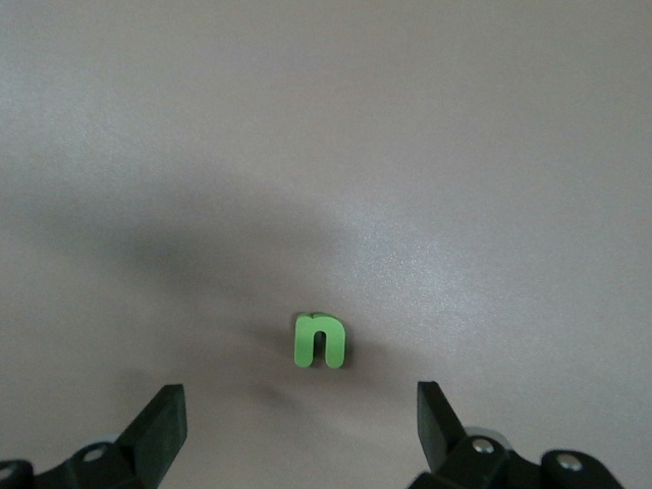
Given pixel (362, 125) and pixel (169, 448), return the one farther from the camera.
Answer: pixel (362, 125)
How far back from the lens is pixel (500, 118) in cm?
Answer: 19.7
depth from camera for pixel (605, 359)
Give it in cm.
Answer: 19.6
how far away is pixel (558, 138) from the camera in this shot
Give it in cm.
Answer: 19.8
From where this photo was taken, how far away is pixel (482, 48) in cm?
Answer: 19.8
Pixel (283, 191) — depth in cm?
Answer: 19.3
